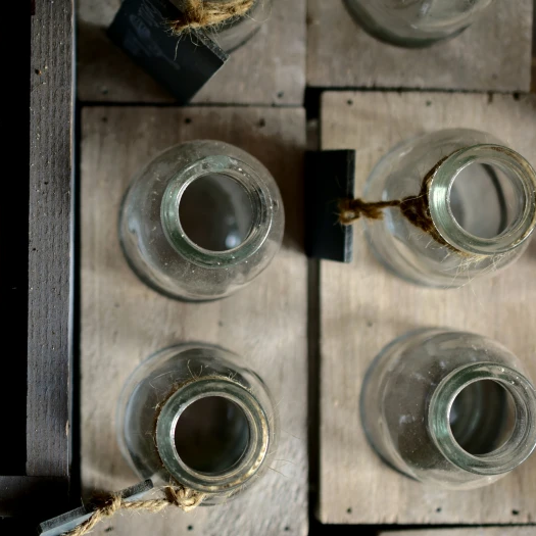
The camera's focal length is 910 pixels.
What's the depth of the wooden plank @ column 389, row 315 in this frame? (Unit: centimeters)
Approx. 47.8 centimeters.
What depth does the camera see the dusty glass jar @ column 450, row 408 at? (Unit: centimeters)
Approx. 43.8 centimeters.
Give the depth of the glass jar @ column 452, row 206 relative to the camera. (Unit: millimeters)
Approx. 461 millimeters.
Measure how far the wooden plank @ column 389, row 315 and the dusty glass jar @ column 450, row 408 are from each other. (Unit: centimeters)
Approx. 6.2 centimeters.
